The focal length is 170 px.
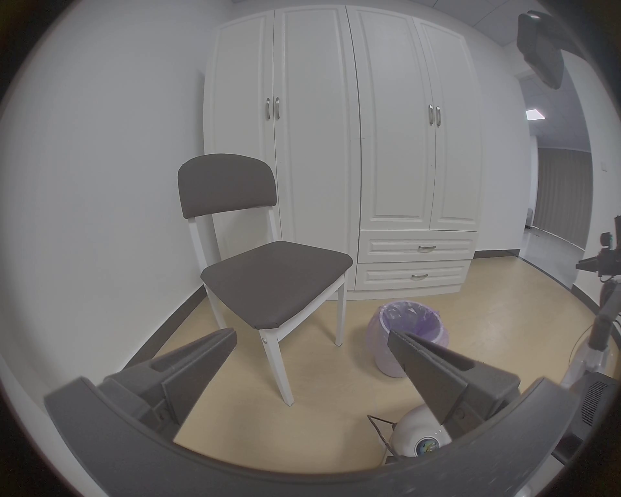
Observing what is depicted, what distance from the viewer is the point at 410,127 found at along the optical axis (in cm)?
61.7

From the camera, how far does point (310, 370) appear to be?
57.7 cm

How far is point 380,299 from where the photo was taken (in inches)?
38.44

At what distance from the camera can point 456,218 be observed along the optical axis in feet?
2.471

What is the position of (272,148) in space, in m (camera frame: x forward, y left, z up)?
(0.707, 0.177, 0.473)

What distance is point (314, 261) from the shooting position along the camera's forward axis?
0.514 meters

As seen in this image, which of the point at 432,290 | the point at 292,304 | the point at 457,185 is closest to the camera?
the point at 292,304

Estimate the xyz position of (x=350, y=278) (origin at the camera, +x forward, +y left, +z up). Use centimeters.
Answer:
(92.7, -22.6, -16.3)

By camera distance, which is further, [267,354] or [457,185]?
[457,185]

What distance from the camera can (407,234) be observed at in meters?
0.806

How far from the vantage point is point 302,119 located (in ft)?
2.137

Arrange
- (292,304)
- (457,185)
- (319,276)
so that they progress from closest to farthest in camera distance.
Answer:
(292,304) < (319,276) < (457,185)

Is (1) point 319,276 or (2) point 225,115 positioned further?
(2) point 225,115

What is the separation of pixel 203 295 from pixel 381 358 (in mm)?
1116

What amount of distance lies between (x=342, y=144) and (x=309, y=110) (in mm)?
222

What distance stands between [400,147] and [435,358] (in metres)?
0.891

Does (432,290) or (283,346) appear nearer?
(283,346)

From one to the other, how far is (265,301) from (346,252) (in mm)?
614

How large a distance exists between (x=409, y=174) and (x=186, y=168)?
3.005 feet

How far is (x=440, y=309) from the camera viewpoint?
2.695 feet

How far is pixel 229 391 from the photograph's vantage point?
47.0cm

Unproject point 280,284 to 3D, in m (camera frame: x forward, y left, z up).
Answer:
(0.396, 0.073, -0.085)

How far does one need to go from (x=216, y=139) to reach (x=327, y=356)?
3.808ft
